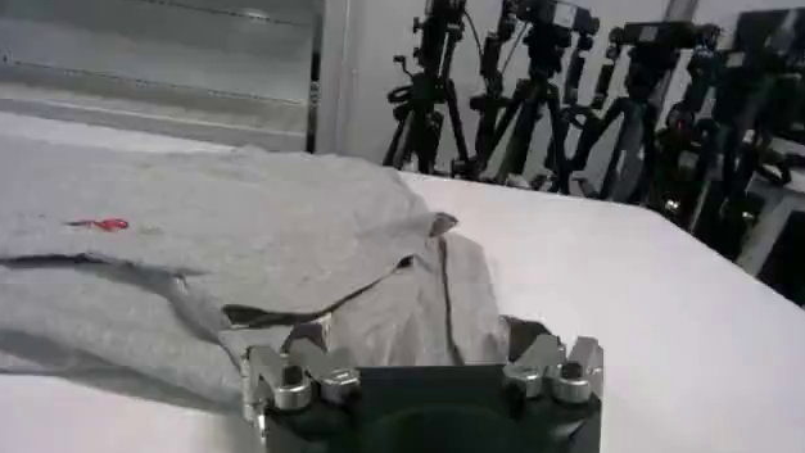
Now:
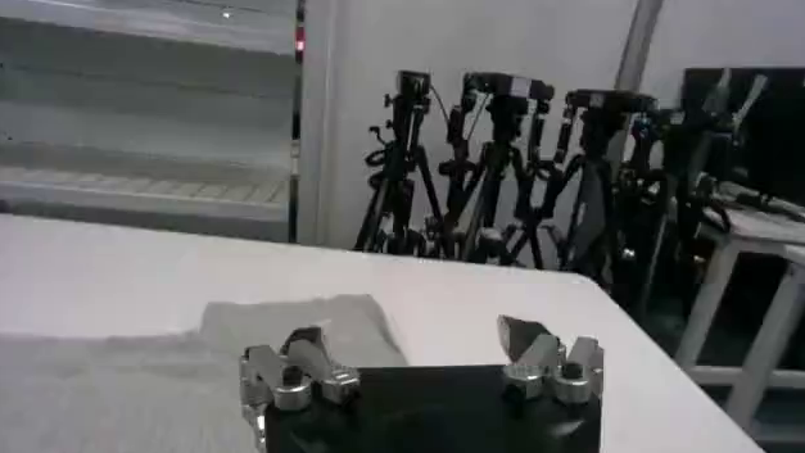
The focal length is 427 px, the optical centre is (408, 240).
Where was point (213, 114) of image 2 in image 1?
[224, 39]
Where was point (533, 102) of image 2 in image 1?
[575, 35]
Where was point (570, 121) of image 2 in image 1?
[613, 61]
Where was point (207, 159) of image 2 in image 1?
[217, 90]
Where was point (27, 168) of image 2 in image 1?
[22, 85]
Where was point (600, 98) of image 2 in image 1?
[653, 30]
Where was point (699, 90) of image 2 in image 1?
[757, 34]
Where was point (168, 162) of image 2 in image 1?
[176, 90]
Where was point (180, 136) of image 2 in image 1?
[188, 63]
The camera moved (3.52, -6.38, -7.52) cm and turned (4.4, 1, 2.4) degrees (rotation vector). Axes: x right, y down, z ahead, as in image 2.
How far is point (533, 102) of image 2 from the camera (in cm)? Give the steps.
In image 1: (575, 35)
Lens distortion: small
Corrected for the turn = (575, 35) rotated by (-4.4, -1, -2.4) degrees = (553, 69)
Disparity in y = 69 - 102 = -33 px
Pixels from centre = 69 - 240 = -171 px
Depth = (focal length * move down - pixels from centre * move ahead) / disparity = (427 * (-6.38) - (-171) * (-7.52)) / (-33) = (-2724.26 - 1285.92) / (-33) = -4010.18 / (-33) = 121.5 cm
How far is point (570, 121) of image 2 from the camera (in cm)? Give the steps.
In image 1: (613, 61)
Lens distortion: small
Corrected for the turn = (613, 61) rotated by (-4.4, -1, -2.4) degrees = (591, 92)
Disparity in y = 92 - 121 = -29 px
Pixels from centre = 92 - 240 = -148 px
Depth = (focal length * move down - pixels from centre * move ahead) / disparity = (427 * (-6.38) - (-148) * (-7.52)) / (-29) = (-2724.26 - 1112.96) / (-29) = -3837.22 / (-29) = 132.3 cm
